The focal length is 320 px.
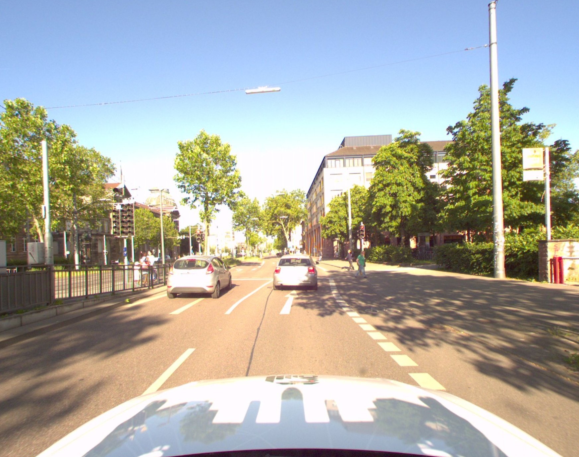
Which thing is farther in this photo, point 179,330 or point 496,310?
point 496,310

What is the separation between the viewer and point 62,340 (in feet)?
18.3

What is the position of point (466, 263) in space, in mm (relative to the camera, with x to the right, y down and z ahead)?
(9611, 1885, 17447)

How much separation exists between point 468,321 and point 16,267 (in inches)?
364

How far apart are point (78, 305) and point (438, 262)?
63.2 feet

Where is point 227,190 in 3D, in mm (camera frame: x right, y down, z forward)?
(-4864, -2886, 25477)

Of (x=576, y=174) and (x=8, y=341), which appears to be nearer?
(x=8, y=341)

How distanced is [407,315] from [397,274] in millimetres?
11415

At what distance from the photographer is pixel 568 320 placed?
6198 millimetres

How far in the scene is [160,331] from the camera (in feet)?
20.1

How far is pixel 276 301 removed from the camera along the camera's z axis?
9922 mm

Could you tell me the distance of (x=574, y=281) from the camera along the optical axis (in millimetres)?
11470

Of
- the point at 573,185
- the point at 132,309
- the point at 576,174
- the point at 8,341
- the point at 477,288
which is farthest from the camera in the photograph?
the point at 576,174

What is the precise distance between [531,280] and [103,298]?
50.1ft

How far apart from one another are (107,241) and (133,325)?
76.4 m

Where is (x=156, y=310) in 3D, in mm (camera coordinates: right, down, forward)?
(-3589, 2180, 8470)

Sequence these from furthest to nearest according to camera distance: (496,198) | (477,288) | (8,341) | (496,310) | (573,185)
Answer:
(573,185), (496,198), (477,288), (496,310), (8,341)

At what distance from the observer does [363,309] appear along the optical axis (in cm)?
843

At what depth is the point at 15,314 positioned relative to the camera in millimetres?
6079

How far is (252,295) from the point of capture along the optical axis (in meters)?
11.3

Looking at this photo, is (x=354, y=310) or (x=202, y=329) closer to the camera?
(x=202, y=329)

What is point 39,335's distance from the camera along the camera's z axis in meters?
5.83

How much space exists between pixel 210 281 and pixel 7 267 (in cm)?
513
